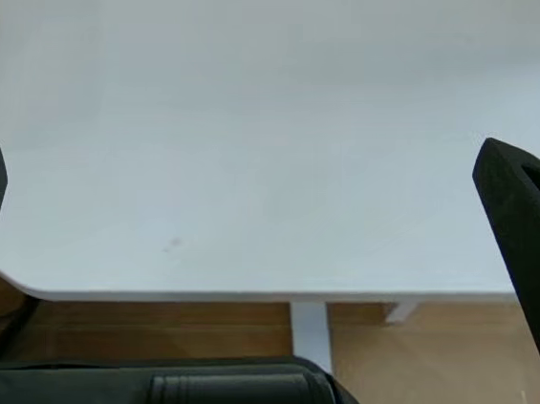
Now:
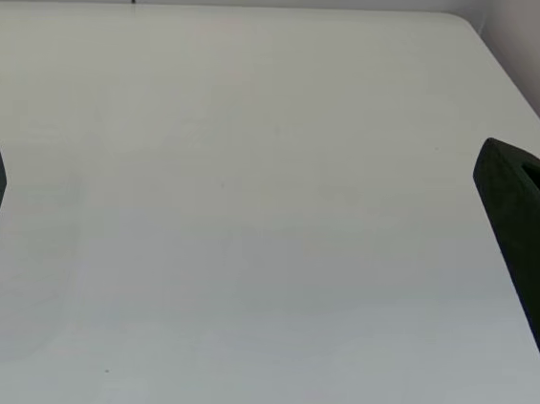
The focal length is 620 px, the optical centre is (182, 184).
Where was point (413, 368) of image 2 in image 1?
[356, 128]
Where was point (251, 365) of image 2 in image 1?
[238, 132]
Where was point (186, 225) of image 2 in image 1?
[184, 23]
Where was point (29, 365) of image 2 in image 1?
[75, 142]
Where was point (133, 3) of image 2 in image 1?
out of view
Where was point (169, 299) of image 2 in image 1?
[174, 86]
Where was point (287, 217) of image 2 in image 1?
[266, 11]
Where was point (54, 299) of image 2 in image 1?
[86, 91]
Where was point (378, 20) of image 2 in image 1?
out of view
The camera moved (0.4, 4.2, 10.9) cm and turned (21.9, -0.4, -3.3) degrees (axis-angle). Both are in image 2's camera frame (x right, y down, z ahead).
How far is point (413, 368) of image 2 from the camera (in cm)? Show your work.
Match in image 1: (356, 128)
Lens distortion: small
Corrected for the turn = (356, 128) rotated by (-21.9, 0.4, 3.3) degrees = (364, 382)
Parallax in x = 364 - 413 = -49 px
Pixels from centre = 364 - 182 = 182 px
Depth = (focal length × move right - pixels from centre × move ahead) / parallax = (620 × 0.4 - 182 × 10.9) / (-49) = (248 - 1983.8) / (-49) = -1735.8 / (-49) = 35.4 cm
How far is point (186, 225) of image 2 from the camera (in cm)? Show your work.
Match in image 1: (184, 23)
Lens distortion: small
Corrected for the turn = (184, 23) rotated by (-21.9, 0.4, 3.3) degrees = (191, 264)
Parallax in y = 264 - 225 = 39 px
Pixels from centre = 264 - 184 = 80 px
Depth = (focal length × move down - pixels from centre × move ahead) / parallax = (620 × 4.2 - 80 × 10.9) / 39 = (2604 - 872) / 39 = 1732 / 39 = 44.4 cm
